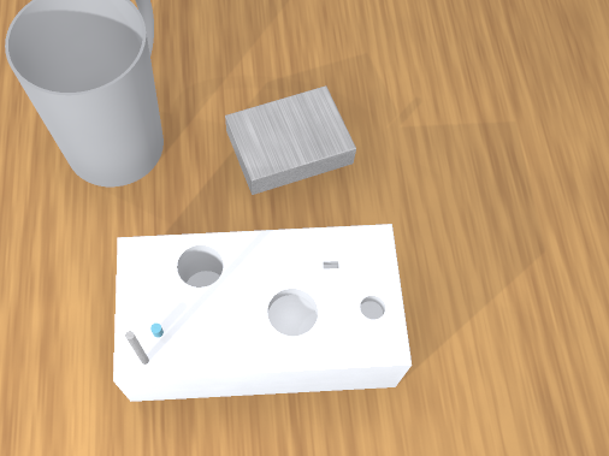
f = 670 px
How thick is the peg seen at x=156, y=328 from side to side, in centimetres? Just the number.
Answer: 0.6
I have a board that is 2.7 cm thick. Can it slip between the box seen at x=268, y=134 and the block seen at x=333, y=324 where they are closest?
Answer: yes
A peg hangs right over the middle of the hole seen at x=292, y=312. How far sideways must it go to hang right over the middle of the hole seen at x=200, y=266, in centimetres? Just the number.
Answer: 6.5
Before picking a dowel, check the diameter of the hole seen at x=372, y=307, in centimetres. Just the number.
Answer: 1.5
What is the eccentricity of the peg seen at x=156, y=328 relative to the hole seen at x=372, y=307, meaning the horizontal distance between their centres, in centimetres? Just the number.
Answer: 13.0
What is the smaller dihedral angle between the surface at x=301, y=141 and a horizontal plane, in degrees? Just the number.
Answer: 0
